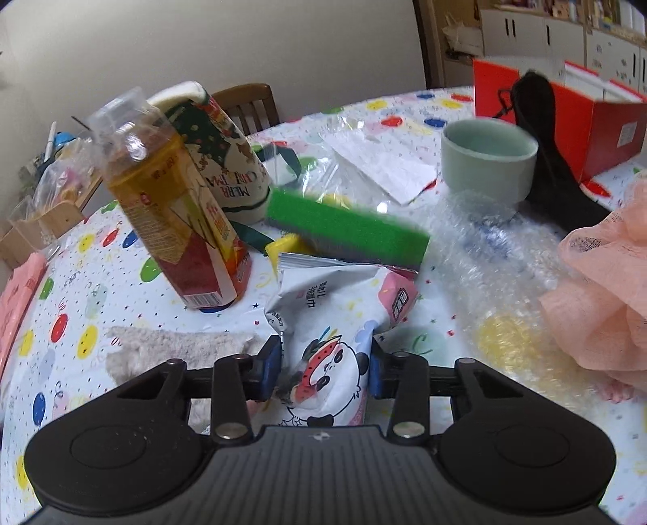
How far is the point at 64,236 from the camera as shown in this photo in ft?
1.607

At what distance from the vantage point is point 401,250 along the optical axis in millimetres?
183

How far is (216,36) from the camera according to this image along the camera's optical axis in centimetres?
78.4

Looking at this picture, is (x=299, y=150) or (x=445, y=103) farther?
(x=445, y=103)

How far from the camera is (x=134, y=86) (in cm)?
79.6

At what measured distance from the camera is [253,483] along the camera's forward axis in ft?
0.139

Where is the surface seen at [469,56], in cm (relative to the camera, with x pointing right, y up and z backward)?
(130.9, 188.0, -194.8)

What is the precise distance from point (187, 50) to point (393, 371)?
3.853 feet

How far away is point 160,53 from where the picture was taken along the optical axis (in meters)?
0.754

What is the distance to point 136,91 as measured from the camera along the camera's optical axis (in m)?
0.145

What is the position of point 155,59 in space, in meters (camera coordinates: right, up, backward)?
(-0.592, 0.745, -0.763)

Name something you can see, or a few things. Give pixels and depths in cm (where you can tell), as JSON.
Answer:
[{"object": "Christmas-print roll", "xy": [226, 161], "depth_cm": 25.0}, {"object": "white tissue pack", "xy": [340, 318], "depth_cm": 13.0}, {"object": "tea bottle", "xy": [169, 210], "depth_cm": 18.0}, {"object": "pouf", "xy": [606, 290]}, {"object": "green sponge", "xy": [347, 230], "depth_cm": 18.9}]

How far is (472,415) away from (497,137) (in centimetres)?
26.8

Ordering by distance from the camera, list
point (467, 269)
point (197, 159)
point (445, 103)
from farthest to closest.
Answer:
point (445, 103) > point (197, 159) > point (467, 269)

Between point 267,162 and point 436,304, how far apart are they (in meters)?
0.222

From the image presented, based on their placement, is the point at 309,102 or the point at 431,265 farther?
the point at 309,102

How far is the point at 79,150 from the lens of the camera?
1.969 ft

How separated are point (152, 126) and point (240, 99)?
93.2cm
